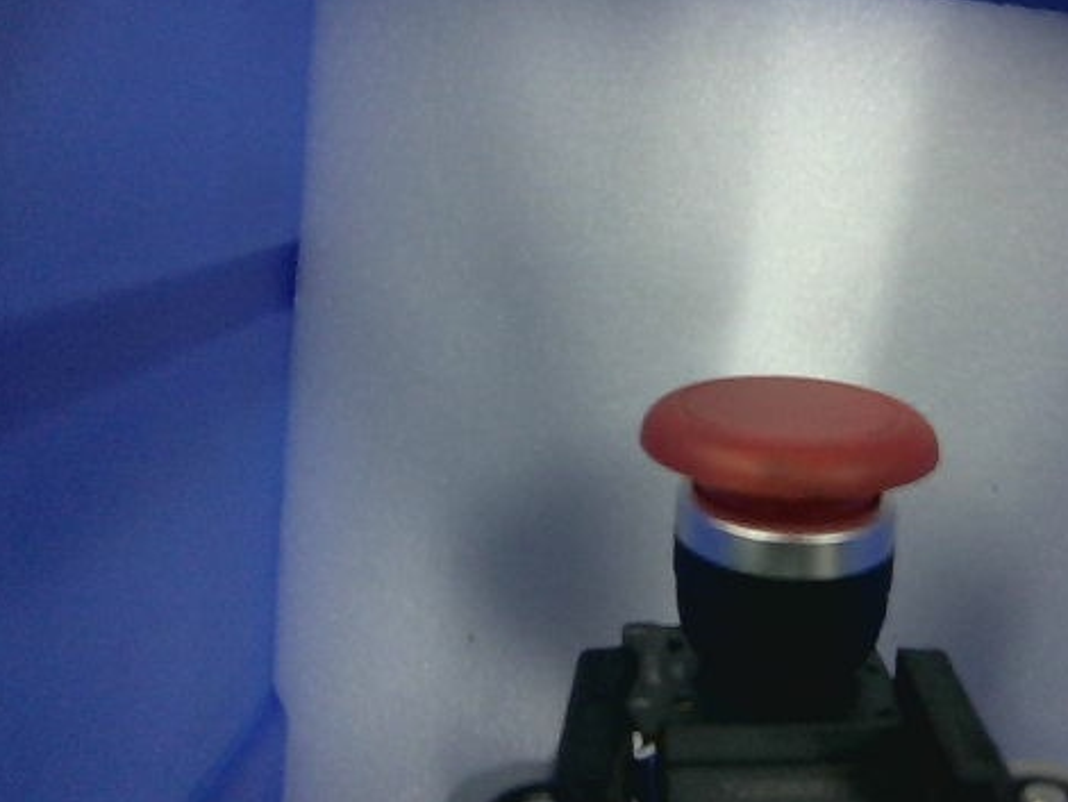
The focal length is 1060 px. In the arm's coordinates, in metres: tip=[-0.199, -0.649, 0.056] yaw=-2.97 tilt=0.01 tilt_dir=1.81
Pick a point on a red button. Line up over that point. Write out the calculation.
Red button: pixel (819, 446)
Going straight down, the gripper lands at: (750, 634)
Error right in the picture ≈ 0.008 m
Error up in the picture ≈ 0.044 m
Picture right, in the arm's axes = (cos(yaw), sin(yaw)) = (cos(-2.97), sin(-2.97)) = (-0.985, -0.171)
Picture up, in the arm's axes = (-sin(yaw), cos(yaw)) = (0.171, -0.985)
Move = error right × picture right + error up × picture up = 0.008 × (-0.985, -0.171) + 0.044 × (0.171, -0.985) = (0.000, -0.045) m
Target = tip + move = (-0.199, -0.649) + (0.000, -0.045) = (-0.199, -0.694) m
Distance to move = √(0.000² + (-0.045)²) = 0.045 m
Already lined up (within 0.02 m)? 0.045 ≥ 0.02, so no
